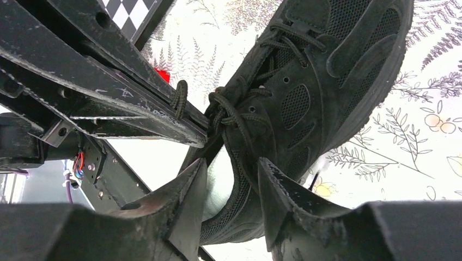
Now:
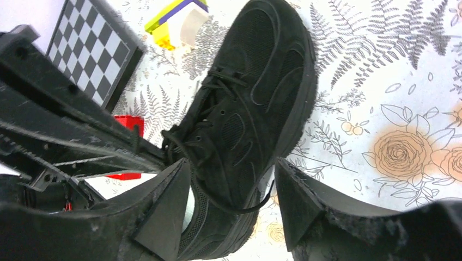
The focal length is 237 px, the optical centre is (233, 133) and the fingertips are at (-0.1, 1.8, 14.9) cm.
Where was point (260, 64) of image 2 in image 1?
[346, 22]
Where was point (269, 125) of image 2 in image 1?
[340, 105]
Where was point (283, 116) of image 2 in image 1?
[358, 95]
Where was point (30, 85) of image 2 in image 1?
[43, 1]
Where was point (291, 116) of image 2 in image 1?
[366, 97]
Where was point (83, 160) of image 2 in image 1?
[108, 117]
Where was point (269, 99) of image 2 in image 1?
[348, 71]
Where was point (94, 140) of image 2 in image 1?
[125, 94]
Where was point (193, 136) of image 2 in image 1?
[245, 105]
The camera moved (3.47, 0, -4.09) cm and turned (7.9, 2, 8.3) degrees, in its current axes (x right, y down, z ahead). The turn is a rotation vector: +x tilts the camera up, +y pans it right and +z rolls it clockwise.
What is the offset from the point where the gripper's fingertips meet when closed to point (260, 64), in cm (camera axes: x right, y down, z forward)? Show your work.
Same point in image 1: (346, 22)
Lens distortion: small
With the camera's turn undone = (346, 22) rotated by (-7.9, -2, -8.3) degrees = (316, 48)
Shift in x = 316 − 260 = 56 px
Pixels from centre = 316 − 233 = 83 px
Depth = (focal length × move right − pixels from centre × move ahead) ÷ shift = (237 × 3.47 − 83 × (-4.09)) ÷ 56 = (822.39 − (-339.47)) ÷ 56 = 1161.86 ÷ 56 = 20.7 cm
Right of the camera = (x − centre x) × depth ÷ focal length = (260 − 233) × 20.7 ÷ 237 = 2.4 cm
Down from the camera = (y − centre y) × depth ÷ focal length = (64 − 133) × 20.7 ÷ 237 = -6.0 cm
From the fingertips = (right, down, depth) − fingertips = (2.4, -6.0, 20.7) − (-0.1, 1.8, 14.9) = (2.5, -7.8, 5.8) cm
Would the fingertips close on that exact spot? no
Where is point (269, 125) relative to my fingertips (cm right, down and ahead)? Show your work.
Same point in image 1: (340, 105)
Lens distortion: small
With the camera's turn undone = (340, 105) rotated by (-7.9, -2, -8.3) degrees = (326, 124)
Shift in x = 326 − 269 = 57 px
Pixels from centre = 326 − 233 = 93 px
Depth = (focal length × move right − pixels from centre × move ahead) ÷ shift = (237 × 3.47 − 93 × (-4.09)) ÷ 57 = (822.39 − (-380.37)) ÷ 57 = 1202.76 ÷ 57 = 21.1 cm
Right of the camera = (x − centre x) × depth ÷ focal length = (269 − 233) × 21.1 ÷ 237 = 3.2 cm
Down from the camera = (y − centre y) × depth ÷ focal length = (125 − 133) × 21.1 ÷ 237 = -0.7 cm
From the fingertips = (right, down, depth) − fingertips = (3.2, -0.7, 21.1) − (-0.1, 1.8, 14.9) = (3.3, -2.5, 6.2) cm
Would the fingertips close on that exact spot? no
